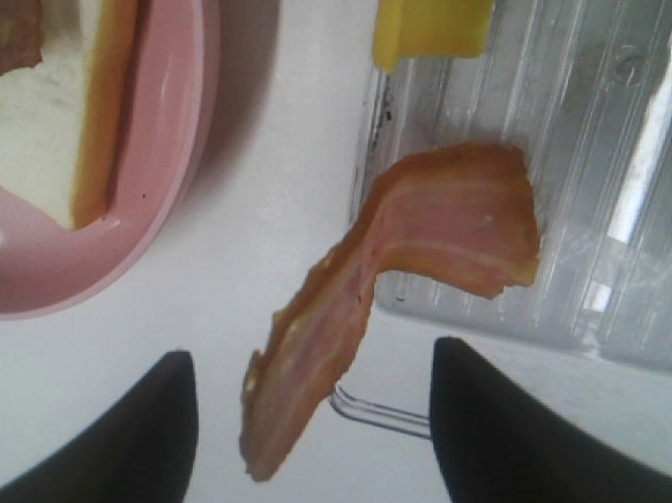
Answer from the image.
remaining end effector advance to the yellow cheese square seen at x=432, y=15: 2 inches
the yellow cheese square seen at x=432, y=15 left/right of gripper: Right
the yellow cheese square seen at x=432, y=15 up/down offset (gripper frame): 3 inches up
